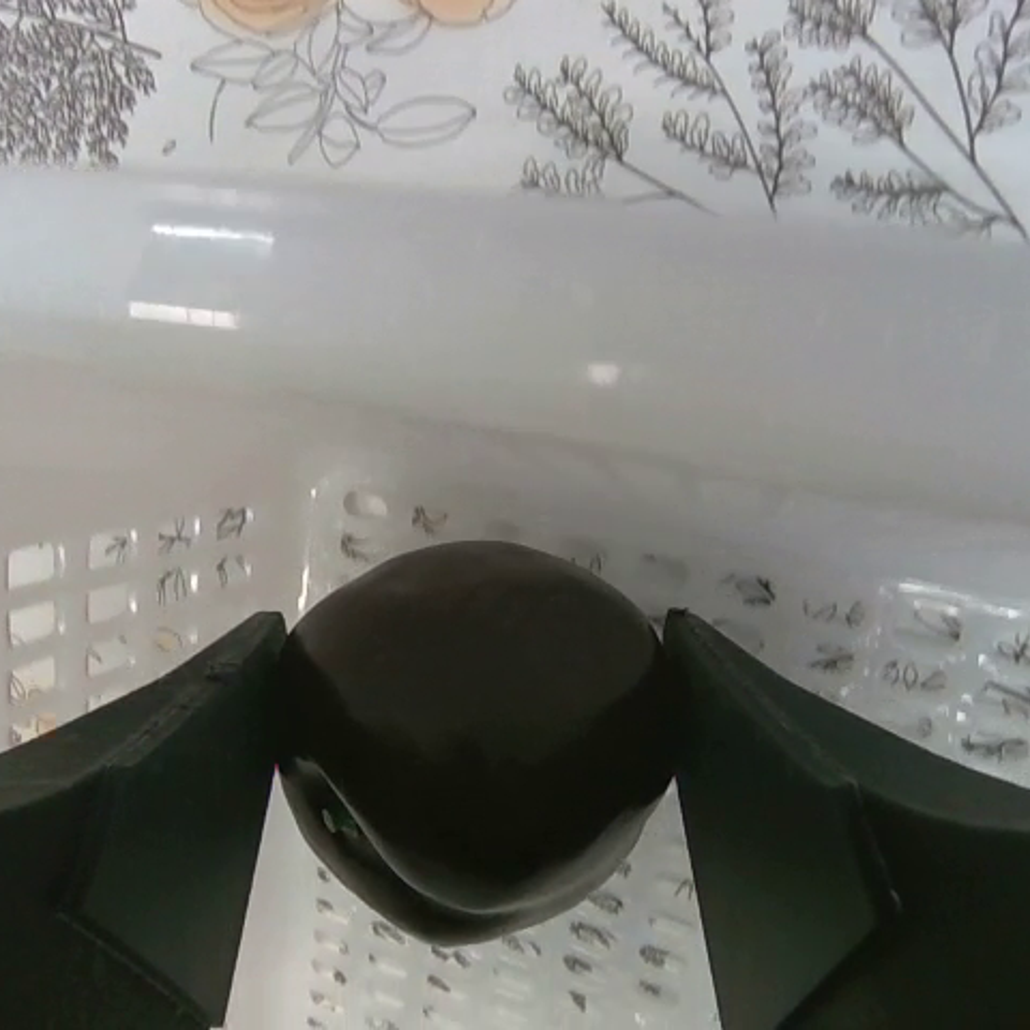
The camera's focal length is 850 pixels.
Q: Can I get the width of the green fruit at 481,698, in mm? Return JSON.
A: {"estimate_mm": 61}
